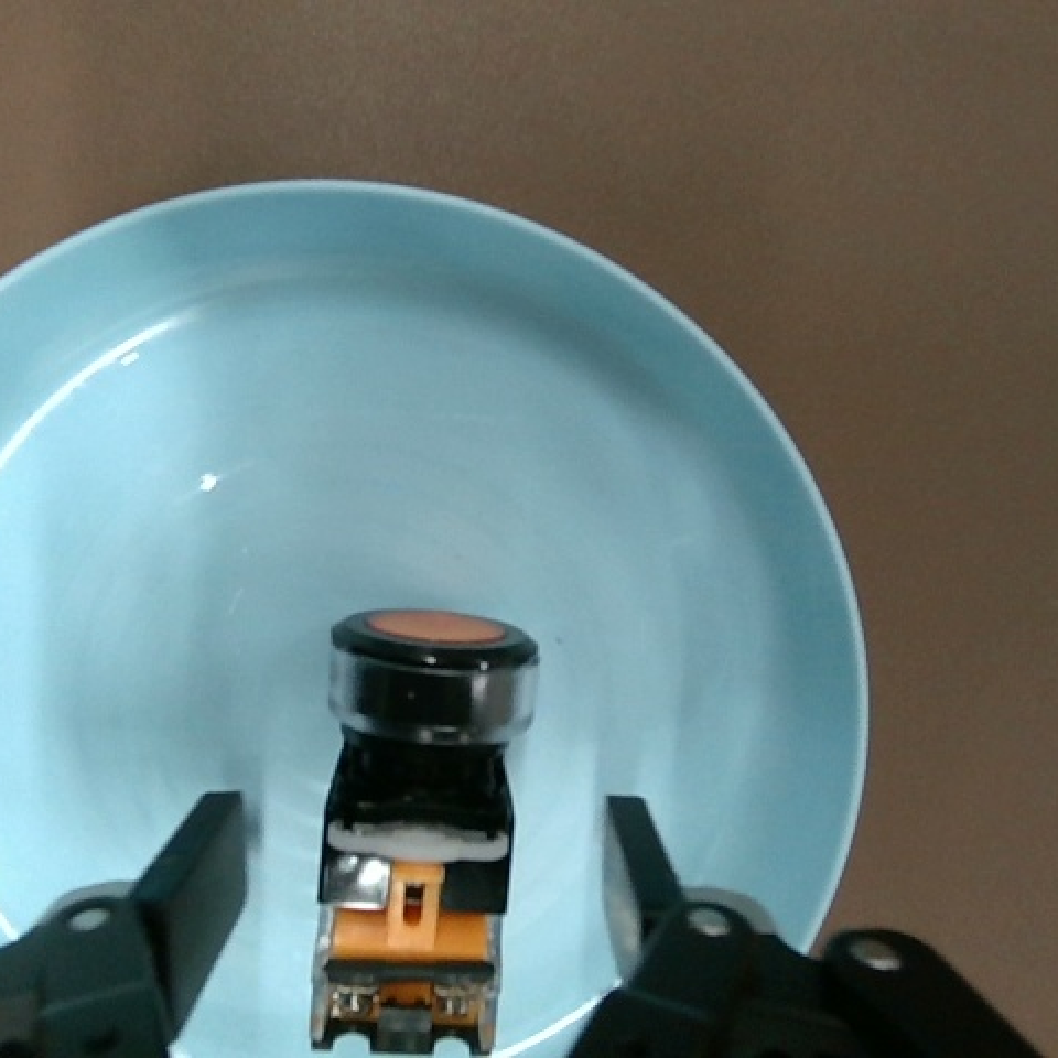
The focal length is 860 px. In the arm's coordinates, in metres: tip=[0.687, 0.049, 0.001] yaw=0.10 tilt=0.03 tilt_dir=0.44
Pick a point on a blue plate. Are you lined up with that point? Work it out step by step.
Blue plate: at (245, 417)
Where the gripper would land: (422, 861)
Offset right in the image: about -0.029 m
Offset up in the image: about 0.085 m
Image right, in the arm's axes = (cos(yaw), sin(yaw)) = (cos(0.10), sin(0.10)) = (0.995, 0.100)
Image up, in the arm's axes = (-sin(yaw), cos(yaw)) = (-0.100, 0.995)
Move = offset right * image right + offset up * image up = -0.029 * (0.995, 0.100) + 0.085 * (-0.100, 0.995) = (-0.037, 0.082) m
Target = tip + move = (0.687, 0.049) + (-0.037, 0.082) = (0.650, 0.131) m
Length of the move = sqrt((-0.037)^2 + 0.082^2) = 0.090 m
Lined up (within 0.02 m)? 0.090 >= 0.02, so no
